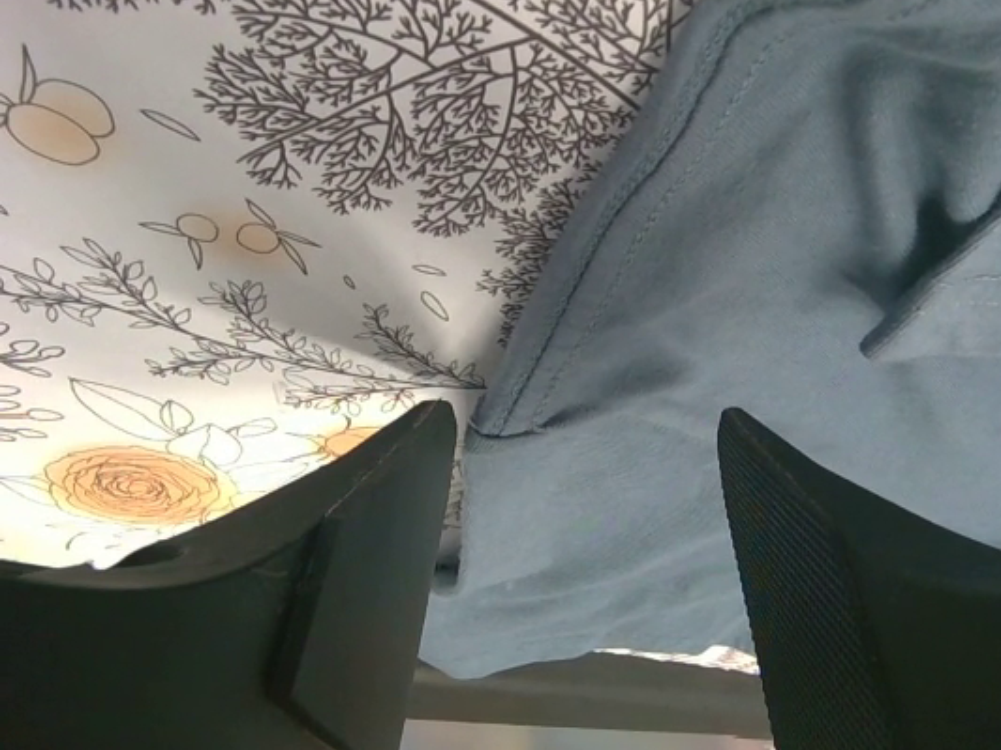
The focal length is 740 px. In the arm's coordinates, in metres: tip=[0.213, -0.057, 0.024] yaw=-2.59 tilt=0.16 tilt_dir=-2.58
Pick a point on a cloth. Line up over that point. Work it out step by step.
Cloth: pixel (891, 222)
Going straight down, the gripper lands at: (574, 388)
Offset right in the image ≈ 0.052 m
Offset up in the image ≈ 0.045 m
Image right, in the arm's axes = (cos(yaw), sin(yaw)) = (cos(-2.59), sin(-2.59)) = (-0.852, -0.524)
Image up, in the arm's axes = (-sin(yaw), cos(yaw)) = (0.524, -0.852)
Move = offset right × image right + offset up × image up = 0.052 × (-0.852, -0.524) + 0.045 × (0.524, -0.852) = (-0.021, -0.066) m
Target = tip + move = (0.213, -0.057) + (-0.021, -0.066) = (0.192, -0.123) m
Distance to move = √((-0.021)² + (-0.066)²) = 0.069 m
Lined up to begin with (within 0.02 m)? 0.069 ≥ 0.02, so no
